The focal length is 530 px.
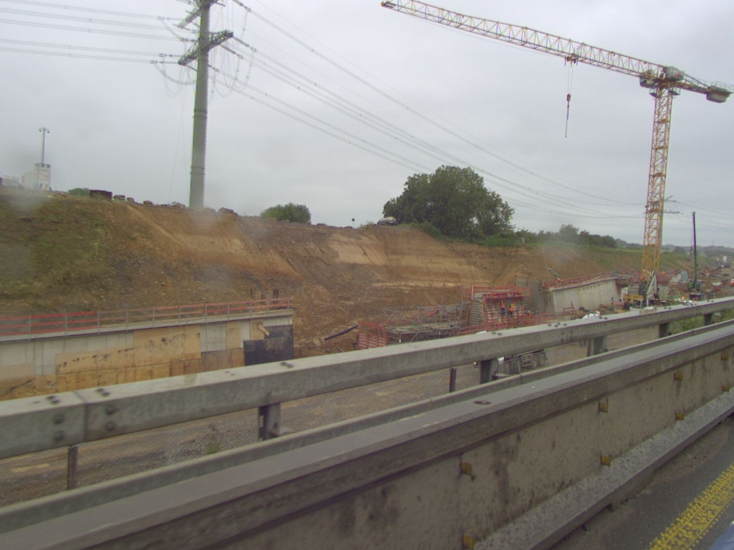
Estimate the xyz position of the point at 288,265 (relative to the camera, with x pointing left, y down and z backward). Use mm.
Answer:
(10246, -1168, -67619)

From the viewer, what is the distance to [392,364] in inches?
2036

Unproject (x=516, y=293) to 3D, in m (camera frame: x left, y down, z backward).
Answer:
(-19.35, 2.31, -70.65)

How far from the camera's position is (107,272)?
40.3 metres

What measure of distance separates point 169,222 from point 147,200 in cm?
390

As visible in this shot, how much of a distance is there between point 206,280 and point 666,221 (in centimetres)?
6776

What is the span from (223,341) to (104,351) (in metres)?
8.92

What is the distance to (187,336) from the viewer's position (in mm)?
38491

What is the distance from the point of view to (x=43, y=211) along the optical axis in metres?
43.1

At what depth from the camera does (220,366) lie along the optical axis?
4012cm

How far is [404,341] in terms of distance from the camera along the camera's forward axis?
58.2 metres

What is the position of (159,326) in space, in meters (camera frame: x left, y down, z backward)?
(15.03, 3.63, -37.18)

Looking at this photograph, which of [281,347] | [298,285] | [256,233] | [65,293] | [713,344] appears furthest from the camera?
[256,233]

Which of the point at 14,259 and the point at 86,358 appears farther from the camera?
the point at 14,259

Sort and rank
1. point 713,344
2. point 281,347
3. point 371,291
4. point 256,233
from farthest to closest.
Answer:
point 371,291 > point 256,233 > point 281,347 > point 713,344

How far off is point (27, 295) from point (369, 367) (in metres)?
30.7

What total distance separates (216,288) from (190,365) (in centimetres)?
834

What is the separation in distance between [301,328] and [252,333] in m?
16.3

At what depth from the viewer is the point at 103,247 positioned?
4271 cm

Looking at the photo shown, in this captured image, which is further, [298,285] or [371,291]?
[371,291]

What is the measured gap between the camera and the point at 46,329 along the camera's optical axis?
104ft

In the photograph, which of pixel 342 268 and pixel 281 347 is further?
pixel 342 268

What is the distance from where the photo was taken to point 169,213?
61.7 metres
